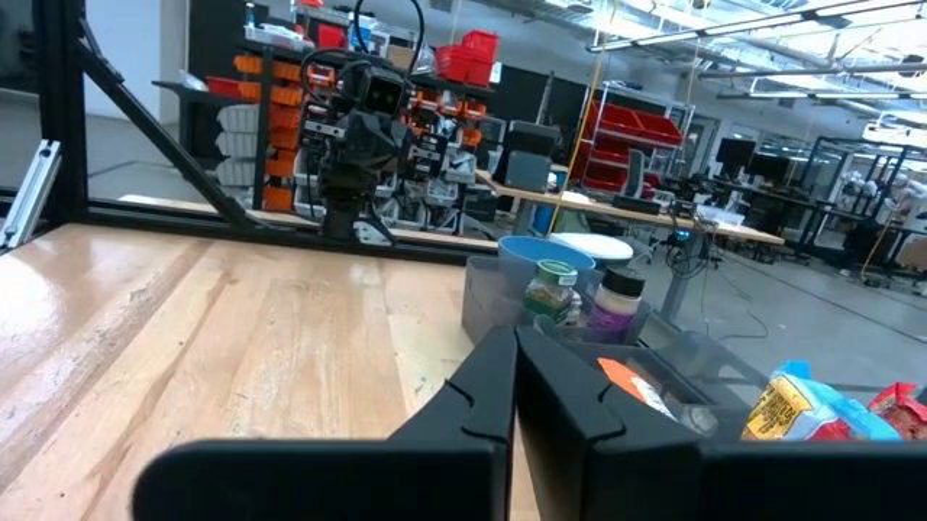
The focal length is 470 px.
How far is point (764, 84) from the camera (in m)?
5.070
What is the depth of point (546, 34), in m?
4.712
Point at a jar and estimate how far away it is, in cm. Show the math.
Position in the image: (619, 291)
Edge pixels: (609, 329), (625, 267)
Size in the image = sqrt((625 - 609)**2 + (329 - 267)**2) = 64 px
Actual size ~ 7.1 cm
Depth = focal length * actual size / size in the image = 470 * 7.1 / 64 = 52.1 cm
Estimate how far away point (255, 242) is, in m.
0.602
